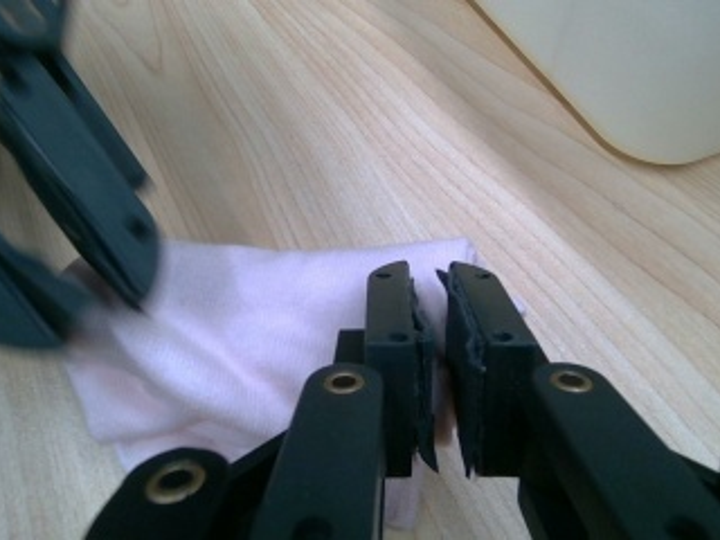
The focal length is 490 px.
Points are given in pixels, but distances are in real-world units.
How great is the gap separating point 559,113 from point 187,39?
14.9 cm

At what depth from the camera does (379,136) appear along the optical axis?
171mm

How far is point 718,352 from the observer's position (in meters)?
0.129

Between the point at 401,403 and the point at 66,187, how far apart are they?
0.060 metres

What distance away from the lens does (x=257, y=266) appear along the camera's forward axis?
103 mm

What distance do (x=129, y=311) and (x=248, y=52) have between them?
12.9 cm

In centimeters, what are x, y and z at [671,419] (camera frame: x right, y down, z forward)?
(7.9, 3.8, 11.9)

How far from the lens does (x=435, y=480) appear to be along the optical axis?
11.0cm

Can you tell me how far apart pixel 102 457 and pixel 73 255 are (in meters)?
0.060

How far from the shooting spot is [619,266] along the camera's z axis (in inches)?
5.66

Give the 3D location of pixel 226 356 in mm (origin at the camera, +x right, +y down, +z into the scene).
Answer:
(-25, 16, 93)

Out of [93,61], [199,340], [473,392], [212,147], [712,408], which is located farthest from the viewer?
[93,61]

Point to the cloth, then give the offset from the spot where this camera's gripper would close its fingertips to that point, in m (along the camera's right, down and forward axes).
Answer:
(250, 327), offset (-0.036, 0.005, -0.016)

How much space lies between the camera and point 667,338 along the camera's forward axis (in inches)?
5.17

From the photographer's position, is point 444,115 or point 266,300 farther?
point 444,115

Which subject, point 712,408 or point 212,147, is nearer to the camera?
point 712,408

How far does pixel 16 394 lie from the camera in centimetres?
12.2

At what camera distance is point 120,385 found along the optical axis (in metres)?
0.108
